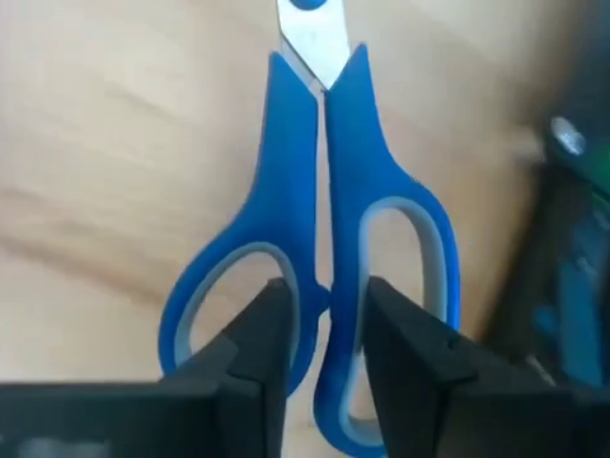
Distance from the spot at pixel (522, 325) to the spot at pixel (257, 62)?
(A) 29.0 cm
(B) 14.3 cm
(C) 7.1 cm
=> (B) 14.3 cm
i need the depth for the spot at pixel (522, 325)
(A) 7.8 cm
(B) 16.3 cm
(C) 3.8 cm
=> (B) 16.3 cm
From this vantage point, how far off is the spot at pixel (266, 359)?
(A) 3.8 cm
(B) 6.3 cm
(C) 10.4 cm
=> (B) 6.3 cm
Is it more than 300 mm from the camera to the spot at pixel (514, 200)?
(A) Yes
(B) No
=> (B) No
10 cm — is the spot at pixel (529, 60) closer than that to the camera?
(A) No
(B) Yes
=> (A) No
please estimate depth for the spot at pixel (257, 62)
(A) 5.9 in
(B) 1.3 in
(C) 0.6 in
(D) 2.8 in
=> (A) 5.9 in
